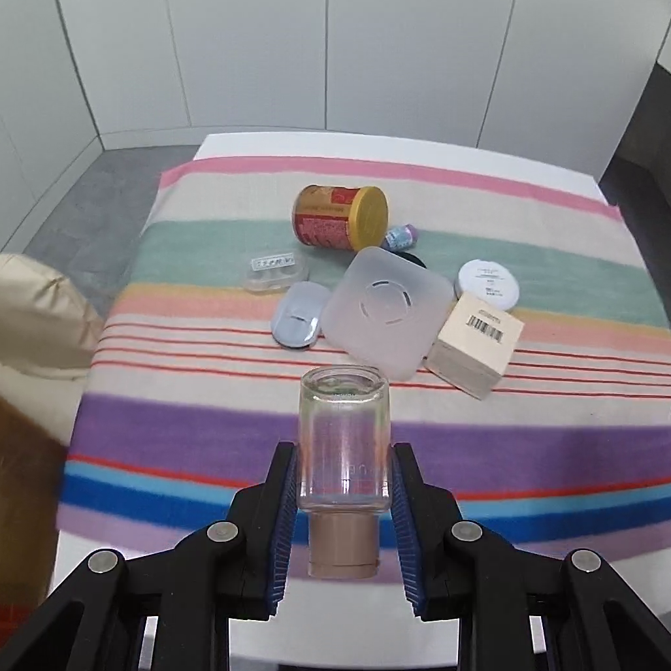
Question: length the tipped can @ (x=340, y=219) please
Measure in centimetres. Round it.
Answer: about 8 cm

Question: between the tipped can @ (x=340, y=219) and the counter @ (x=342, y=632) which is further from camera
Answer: the tipped can

